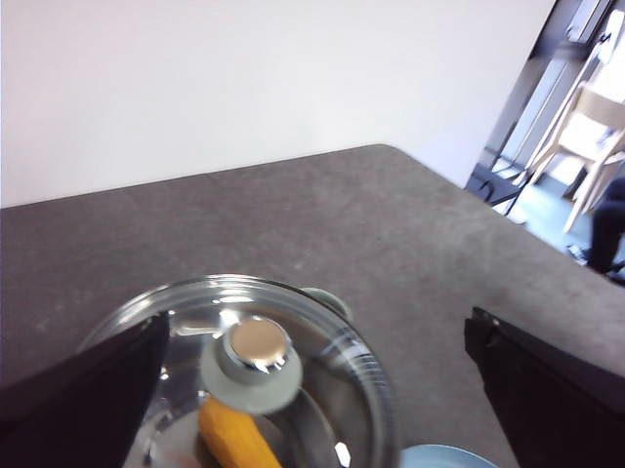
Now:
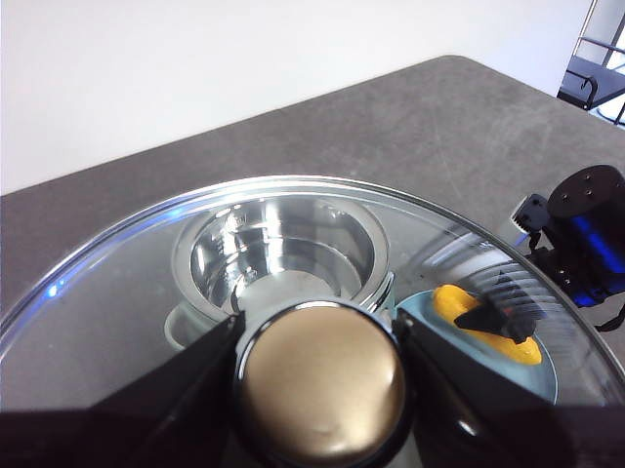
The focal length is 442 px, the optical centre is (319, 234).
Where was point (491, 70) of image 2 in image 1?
[425, 167]
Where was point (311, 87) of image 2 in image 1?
[246, 154]
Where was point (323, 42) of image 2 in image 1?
[268, 109]
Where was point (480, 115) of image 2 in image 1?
[423, 213]
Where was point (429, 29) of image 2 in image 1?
[370, 116]
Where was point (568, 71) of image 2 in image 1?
[468, 172]
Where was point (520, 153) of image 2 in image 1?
[468, 261]
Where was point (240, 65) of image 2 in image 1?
[169, 118]
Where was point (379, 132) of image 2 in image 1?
[323, 218]
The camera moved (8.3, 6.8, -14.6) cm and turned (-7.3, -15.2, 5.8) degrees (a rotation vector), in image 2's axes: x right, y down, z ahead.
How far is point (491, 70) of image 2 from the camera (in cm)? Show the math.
Match in image 1: (425, 167)
Lens distortion: small
Corrected for the turn = (425, 167) rotated by (7.3, 15.2, -5.8) degrees = (555, 79)
Disparity in x = 555 - 491 = 64 px
Pixels from centre = 555 - 319 = 236 px
Depth = (focal length * move right - pixels from centre * move ahead) / disparity = (442 * 8.3 - 236 * (-14.6)) / 64 = (3668.6 - (-3445.6)) / 64 = 7114.2 / 64 = 111.2 cm
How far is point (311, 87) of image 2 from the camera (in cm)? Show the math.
Match in image 1: (246, 154)
Lens distortion: small
Corrected for the turn = (246, 154) rotated by (7.3, 15.2, -5.8) degrees = (353, 97)
Disparity in x = 353 - 311 = 42 px
Pixels from centre = 353 - 319 = 34 px
Depth = (focal length * move right - pixels from centre * move ahead) / disparity = (442 * 8.3 - 34 * (-14.6)) / 42 = (3668.6 - (-496.4)) / 42 = 4165 / 42 = 99.2 cm
